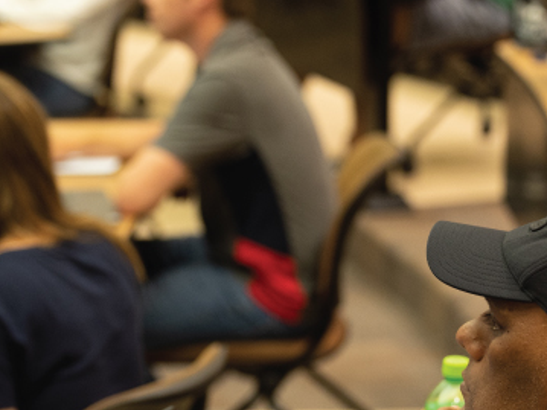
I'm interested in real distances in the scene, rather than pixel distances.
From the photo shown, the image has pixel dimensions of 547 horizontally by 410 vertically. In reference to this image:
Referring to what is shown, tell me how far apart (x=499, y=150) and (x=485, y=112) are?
0.72 ft

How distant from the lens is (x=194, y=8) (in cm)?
315

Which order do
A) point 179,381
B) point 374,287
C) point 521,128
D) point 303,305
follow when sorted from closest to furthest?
point 179,381 < point 303,305 < point 521,128 < point 374,287

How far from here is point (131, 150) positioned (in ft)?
11.4

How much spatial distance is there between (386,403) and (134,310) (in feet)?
5.68

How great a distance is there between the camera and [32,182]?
221 cm

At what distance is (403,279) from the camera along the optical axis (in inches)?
177

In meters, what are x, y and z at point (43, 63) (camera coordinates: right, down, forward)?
(-0.78, -0.48, 4.43)

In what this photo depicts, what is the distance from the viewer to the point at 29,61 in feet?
14.4

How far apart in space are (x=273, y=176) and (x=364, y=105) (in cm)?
182

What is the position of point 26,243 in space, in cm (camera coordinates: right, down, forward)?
(-41, 6, 216)

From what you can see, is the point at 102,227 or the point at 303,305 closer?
the point at 102,227

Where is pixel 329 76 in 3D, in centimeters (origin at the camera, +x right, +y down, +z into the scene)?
(21, -48, 497)

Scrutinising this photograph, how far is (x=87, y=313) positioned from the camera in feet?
6.94

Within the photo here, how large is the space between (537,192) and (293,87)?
88cm

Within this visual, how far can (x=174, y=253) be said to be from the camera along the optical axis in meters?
3.31

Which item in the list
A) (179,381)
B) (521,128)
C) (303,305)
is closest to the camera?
(179,381)

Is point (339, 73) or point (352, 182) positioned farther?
point (339, 73)

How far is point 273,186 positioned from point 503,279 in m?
1.85

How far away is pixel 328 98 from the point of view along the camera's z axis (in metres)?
6.68

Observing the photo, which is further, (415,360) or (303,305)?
(415,360)

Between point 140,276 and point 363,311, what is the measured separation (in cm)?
149

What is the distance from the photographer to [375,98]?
4.83 meters
